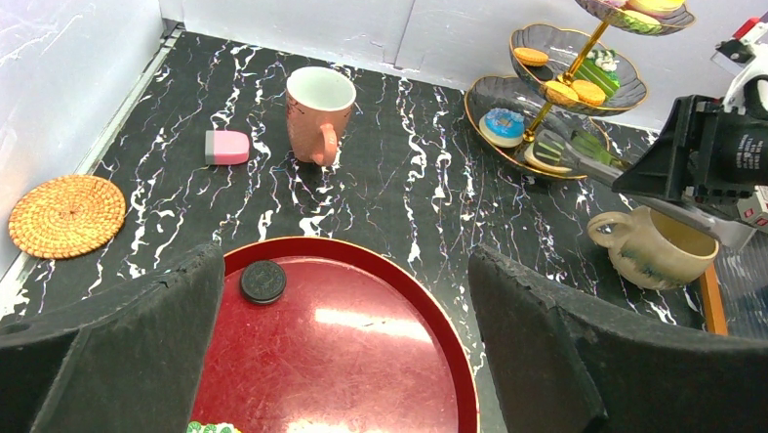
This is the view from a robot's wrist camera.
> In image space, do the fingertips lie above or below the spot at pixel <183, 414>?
above
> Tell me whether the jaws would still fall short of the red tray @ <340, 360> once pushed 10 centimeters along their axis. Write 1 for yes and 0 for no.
0
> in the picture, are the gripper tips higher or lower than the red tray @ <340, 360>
higher
